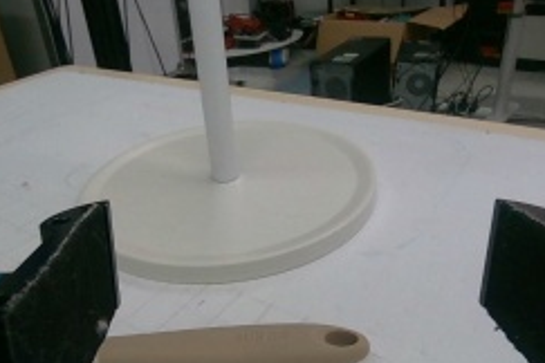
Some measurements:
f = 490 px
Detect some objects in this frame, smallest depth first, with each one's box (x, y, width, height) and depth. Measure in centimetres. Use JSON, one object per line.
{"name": "white round base stand", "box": [81, 121, 294, 161], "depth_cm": 31.9}
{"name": "black electronic device", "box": [392, 40, 48, 72], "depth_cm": 171.3}
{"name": "black electronic device", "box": [310, 36, 80, 69], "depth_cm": 171.6}
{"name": "cardboard box", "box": [316, 4, 151, 59], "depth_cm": 238.7}
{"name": "white desk", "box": [227, 29, 76, 29], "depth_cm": 294.3}

